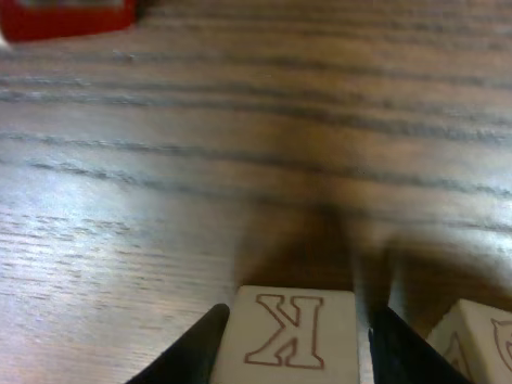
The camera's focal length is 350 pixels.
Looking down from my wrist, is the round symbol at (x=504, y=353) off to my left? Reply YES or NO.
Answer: NO.
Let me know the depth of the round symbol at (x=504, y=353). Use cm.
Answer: 7.7
